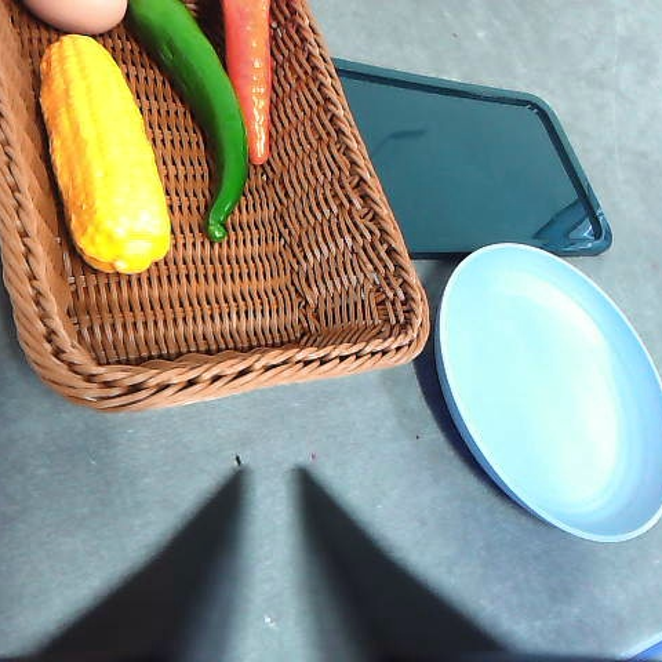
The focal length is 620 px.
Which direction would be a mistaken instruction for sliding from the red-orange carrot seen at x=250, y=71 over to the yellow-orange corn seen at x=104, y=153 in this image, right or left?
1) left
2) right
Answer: 2
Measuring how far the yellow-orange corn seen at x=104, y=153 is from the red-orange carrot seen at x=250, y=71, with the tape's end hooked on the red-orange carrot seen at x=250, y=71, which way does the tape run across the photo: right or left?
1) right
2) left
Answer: 2
